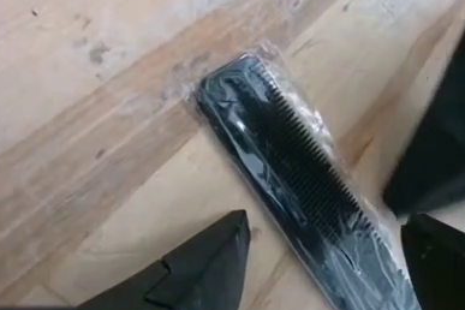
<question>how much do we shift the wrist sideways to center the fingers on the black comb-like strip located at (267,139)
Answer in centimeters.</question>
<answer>left: 1.5</answer>
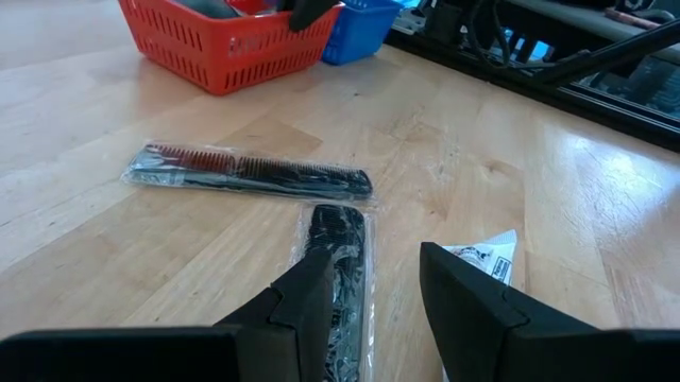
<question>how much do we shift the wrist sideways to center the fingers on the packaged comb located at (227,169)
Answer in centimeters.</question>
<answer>left: 7.3</answer>
